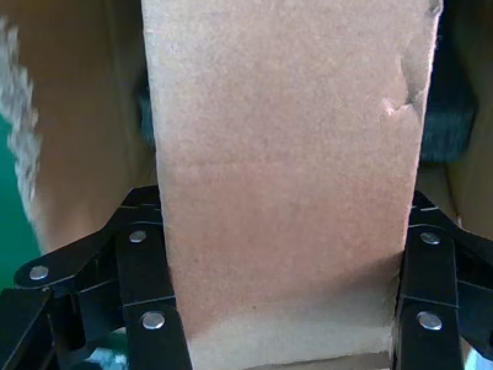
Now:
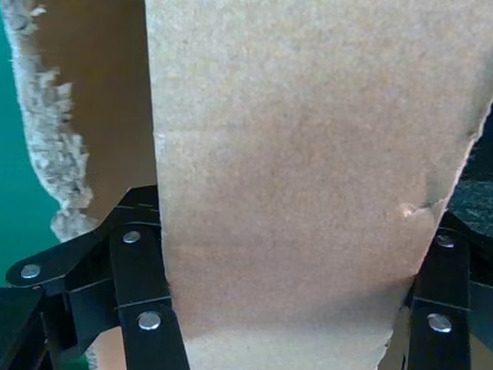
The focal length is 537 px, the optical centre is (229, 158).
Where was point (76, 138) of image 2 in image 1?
[24, 70]
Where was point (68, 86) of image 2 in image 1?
[15, 30]
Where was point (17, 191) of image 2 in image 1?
out of view
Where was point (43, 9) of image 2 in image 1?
out of view
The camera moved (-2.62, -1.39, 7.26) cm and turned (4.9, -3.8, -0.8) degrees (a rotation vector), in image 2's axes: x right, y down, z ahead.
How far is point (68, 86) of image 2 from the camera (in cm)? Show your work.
Same point in image 1: (15, 30)
Lens distortion: small
Corrected for the turn = (15, 30) rotated by (-4.9, 3.8, 0.8) degrees = (60, 77)
Disparity in y = 77 − 86 = -9 px, too small to triangulate
Estimated depth ≈ 19.9 cm
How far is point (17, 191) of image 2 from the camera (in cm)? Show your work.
Same point in image 1: out of view, so can't triangulate
Estimated depth ≈ 152.8 cm
